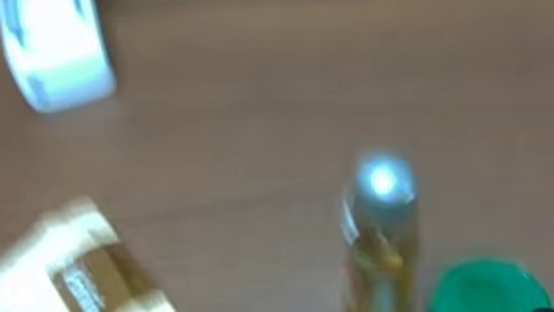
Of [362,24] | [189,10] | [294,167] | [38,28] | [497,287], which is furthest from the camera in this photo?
[189,10]

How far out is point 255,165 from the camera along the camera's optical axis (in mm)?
557

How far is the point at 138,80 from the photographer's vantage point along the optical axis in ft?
2.085

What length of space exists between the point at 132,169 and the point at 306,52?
206 mm

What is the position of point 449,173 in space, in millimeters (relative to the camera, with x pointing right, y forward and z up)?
(136, 533, -13)

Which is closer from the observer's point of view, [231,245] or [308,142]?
[231,245]

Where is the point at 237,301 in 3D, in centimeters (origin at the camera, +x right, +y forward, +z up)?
(-3.1, 48.3, -10.6)

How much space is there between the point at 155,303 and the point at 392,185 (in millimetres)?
220

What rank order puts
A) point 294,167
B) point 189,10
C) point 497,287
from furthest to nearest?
point 189,10
point 294,167
point 497,287

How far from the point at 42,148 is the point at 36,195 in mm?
56

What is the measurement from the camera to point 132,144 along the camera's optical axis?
584mm

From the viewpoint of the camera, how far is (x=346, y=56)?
0.626m

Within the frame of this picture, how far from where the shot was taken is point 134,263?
0.504 metres

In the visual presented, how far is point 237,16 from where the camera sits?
2.225 feet

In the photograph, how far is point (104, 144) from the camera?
58.8 cm

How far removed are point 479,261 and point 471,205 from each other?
0.125 metres

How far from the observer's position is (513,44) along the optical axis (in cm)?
61.4

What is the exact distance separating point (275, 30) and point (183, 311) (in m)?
0.308

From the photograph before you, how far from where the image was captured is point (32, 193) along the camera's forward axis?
0.561 meters

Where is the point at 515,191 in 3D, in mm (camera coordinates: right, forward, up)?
(180, 518, -26)

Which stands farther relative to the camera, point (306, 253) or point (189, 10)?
point (189, 10)

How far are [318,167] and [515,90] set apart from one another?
0.613ft

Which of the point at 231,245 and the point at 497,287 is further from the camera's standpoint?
the point at 231,245
